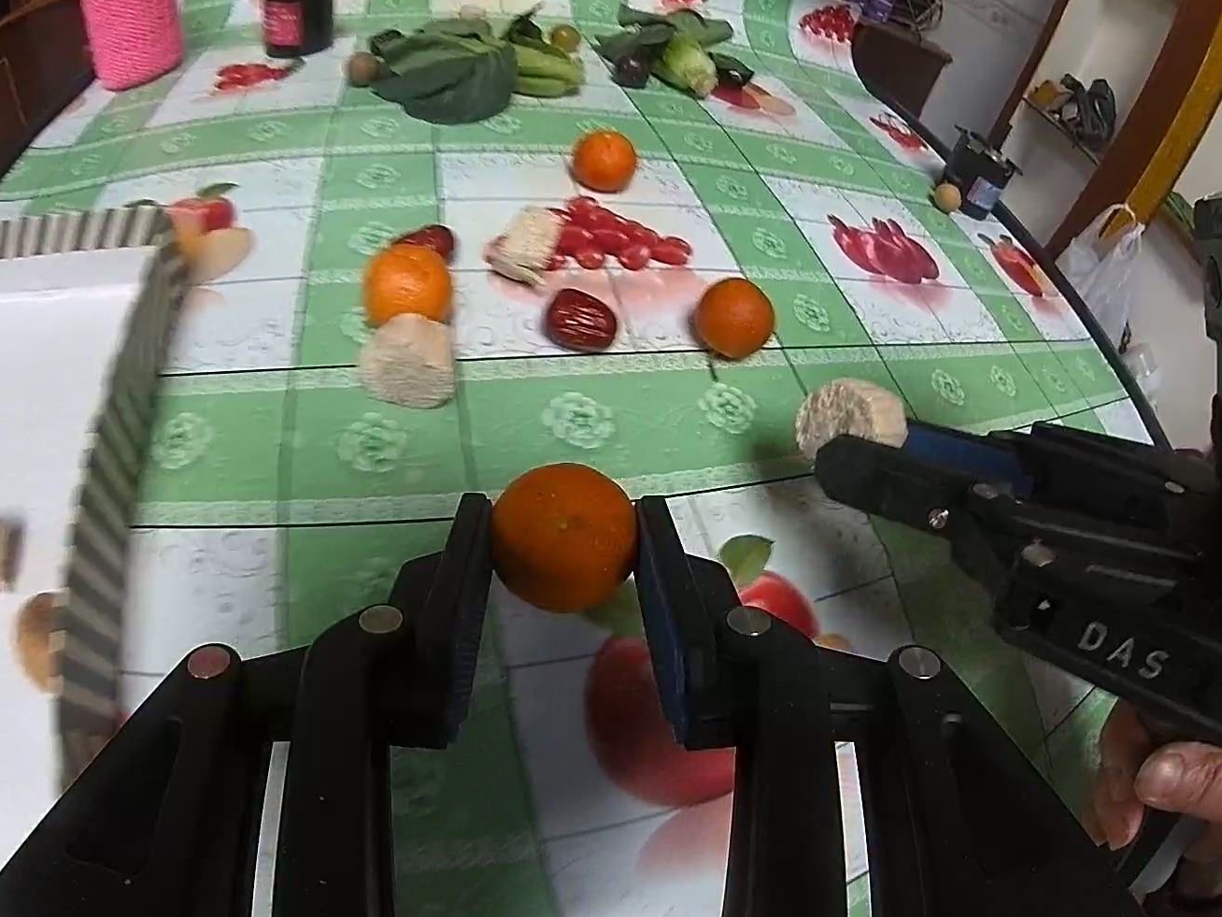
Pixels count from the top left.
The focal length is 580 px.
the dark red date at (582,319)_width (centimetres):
2.7
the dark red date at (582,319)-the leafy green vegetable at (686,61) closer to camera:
dark red date
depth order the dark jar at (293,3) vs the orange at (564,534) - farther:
dark jar
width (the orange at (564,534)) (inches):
1.1
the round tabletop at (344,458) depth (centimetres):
17.0
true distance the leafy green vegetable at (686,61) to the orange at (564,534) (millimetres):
392
